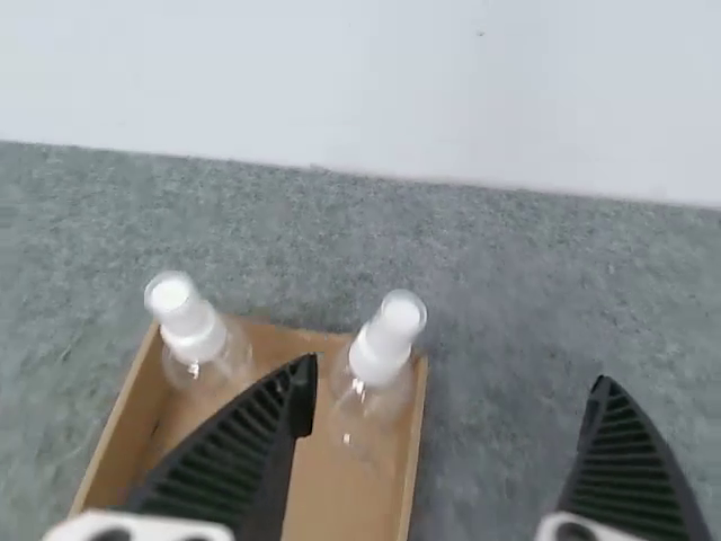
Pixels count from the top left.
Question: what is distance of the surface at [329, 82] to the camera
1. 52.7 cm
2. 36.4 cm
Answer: 2

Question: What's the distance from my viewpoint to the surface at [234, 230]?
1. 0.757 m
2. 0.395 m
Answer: 2

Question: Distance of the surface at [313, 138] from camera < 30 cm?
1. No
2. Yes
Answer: 1

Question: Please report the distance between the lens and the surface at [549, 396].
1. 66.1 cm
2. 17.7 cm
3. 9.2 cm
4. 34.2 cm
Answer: 4

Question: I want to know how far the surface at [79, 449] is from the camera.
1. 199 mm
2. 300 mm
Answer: 2

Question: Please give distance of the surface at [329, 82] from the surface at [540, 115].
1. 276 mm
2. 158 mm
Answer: 2

